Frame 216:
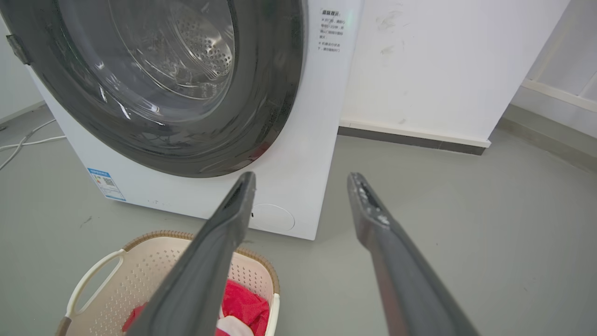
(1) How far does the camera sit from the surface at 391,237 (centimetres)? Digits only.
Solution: 7.2
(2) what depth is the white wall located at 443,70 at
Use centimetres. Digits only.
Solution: 85.0
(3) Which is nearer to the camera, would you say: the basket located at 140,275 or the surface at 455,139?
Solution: basket located at 140,275
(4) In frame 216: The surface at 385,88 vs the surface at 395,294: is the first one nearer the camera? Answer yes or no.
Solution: no
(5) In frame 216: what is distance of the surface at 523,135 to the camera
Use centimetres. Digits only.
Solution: 116.2
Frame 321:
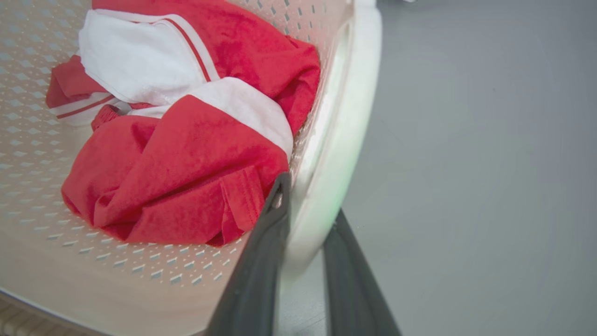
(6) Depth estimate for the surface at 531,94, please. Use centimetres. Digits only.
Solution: 37.8
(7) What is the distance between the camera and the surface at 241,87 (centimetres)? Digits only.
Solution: 20.4
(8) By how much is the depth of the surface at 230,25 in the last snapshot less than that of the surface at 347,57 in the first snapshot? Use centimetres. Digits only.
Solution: 9.3
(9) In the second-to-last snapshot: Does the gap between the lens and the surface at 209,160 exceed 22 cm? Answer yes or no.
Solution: yes
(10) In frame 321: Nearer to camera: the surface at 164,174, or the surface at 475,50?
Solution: surface at 164,174
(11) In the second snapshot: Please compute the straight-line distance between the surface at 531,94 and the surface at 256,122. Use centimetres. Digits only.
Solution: 48.5
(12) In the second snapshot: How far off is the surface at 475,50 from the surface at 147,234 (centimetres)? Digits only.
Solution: 55.2
